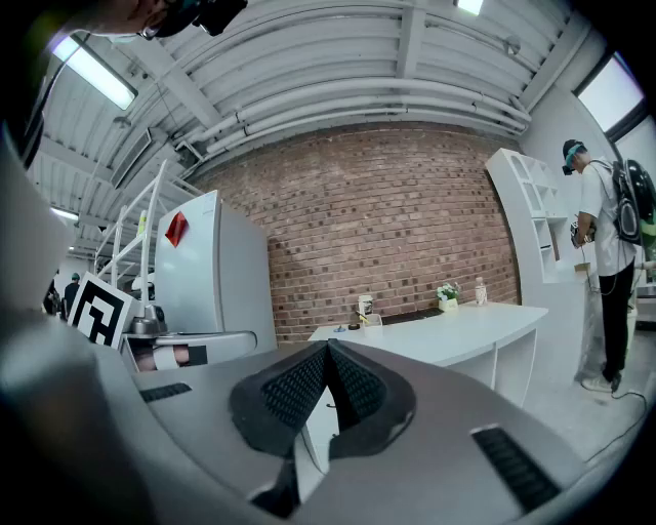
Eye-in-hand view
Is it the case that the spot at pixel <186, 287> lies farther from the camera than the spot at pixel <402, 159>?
nope
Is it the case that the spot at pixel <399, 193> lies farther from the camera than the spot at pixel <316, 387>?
yep
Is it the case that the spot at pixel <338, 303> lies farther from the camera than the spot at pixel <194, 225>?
yep
